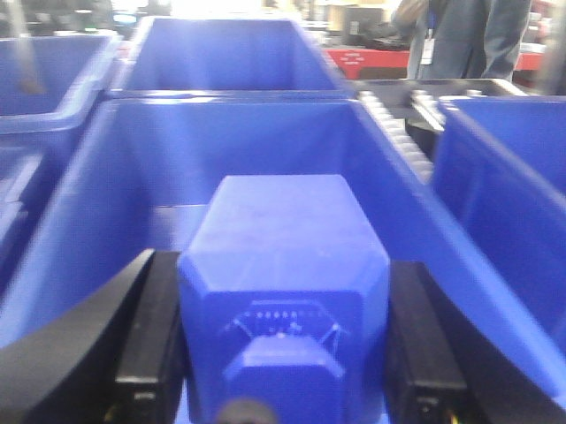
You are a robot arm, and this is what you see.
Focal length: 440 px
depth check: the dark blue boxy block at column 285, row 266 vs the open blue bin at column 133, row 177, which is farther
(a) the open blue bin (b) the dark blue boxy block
(a) the open blue bin
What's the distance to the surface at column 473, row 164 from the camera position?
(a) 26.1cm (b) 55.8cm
(b) 55.8cm
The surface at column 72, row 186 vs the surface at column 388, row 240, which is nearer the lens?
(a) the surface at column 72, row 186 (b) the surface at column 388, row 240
(a) the surface at column 72, row 186
